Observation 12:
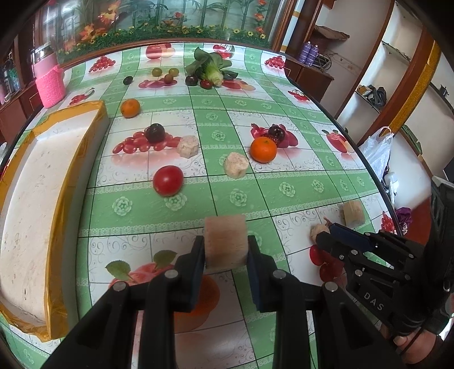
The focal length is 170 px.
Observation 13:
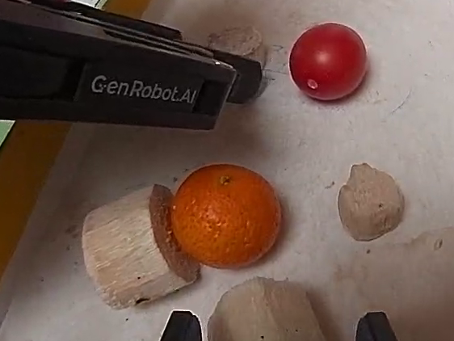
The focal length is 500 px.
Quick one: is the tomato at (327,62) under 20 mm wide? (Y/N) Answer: N
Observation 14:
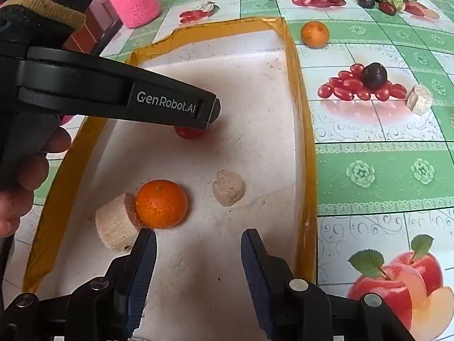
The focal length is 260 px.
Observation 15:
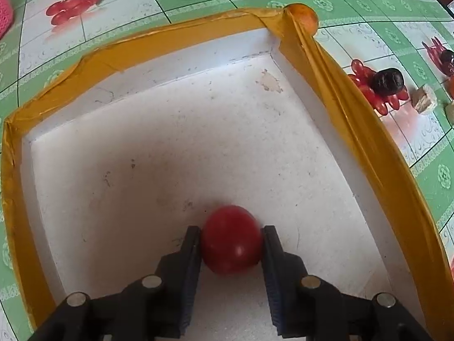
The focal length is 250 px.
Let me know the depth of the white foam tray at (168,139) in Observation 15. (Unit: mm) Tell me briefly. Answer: Looks like 142 mm.
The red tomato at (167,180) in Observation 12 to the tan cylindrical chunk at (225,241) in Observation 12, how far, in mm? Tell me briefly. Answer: Somewhere around 87 mm.
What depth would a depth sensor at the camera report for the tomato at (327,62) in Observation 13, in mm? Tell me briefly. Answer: It's roughly 179 mm from the lens.
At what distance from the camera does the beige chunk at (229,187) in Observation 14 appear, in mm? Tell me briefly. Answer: That's 170 mm.
